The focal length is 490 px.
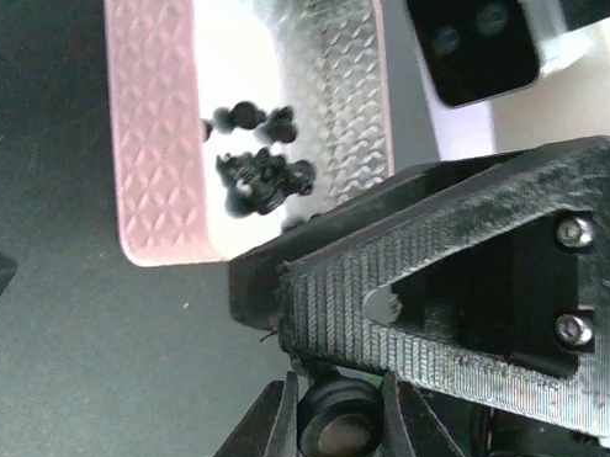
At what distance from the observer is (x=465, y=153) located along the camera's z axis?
23.01 inches

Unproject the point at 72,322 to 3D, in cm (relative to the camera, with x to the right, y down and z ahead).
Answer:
(-8.5, 3.4, 18.2)

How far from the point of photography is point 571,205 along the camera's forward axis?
0.093 metres

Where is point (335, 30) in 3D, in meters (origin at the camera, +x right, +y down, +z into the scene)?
(0.022, -0.141, 0.345)

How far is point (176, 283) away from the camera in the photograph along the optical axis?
8.83 inches

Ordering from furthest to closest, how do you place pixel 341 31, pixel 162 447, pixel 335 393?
pixel 341 31 > pixel 162 447 > pixel 335 393

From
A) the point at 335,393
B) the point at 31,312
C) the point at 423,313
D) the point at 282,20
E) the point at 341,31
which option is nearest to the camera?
the point at 335,393

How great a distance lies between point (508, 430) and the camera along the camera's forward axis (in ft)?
1.066

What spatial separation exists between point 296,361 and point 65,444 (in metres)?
0.131

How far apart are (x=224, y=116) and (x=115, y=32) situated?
0.071 metres

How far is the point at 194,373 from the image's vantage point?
228mm

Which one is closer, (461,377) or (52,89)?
(461,377)

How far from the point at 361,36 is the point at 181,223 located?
21.8 cm

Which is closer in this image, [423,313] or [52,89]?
[423,313]

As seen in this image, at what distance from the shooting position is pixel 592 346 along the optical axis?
0.095 metres

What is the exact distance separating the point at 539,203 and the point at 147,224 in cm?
14.8

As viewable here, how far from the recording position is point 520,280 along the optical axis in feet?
0.352

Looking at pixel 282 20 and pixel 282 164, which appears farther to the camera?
pixel 282 20

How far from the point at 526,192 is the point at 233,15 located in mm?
224

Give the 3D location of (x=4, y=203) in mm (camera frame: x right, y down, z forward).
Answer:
(-100, -8, 167)

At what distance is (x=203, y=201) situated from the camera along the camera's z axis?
17.6 centimetres

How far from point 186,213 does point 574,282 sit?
131 millimetres

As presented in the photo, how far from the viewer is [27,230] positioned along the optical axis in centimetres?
17.2
